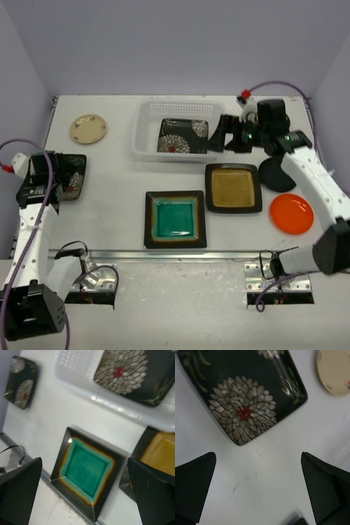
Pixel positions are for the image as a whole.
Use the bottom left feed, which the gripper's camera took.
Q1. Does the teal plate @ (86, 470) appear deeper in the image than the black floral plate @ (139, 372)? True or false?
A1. true

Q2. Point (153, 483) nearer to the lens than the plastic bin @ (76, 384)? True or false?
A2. true

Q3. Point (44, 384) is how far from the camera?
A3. 54.4 cm

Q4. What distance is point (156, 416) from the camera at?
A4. 25.6 cm

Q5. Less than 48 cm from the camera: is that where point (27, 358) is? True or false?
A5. false

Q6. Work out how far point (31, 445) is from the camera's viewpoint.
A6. 58.4 cm

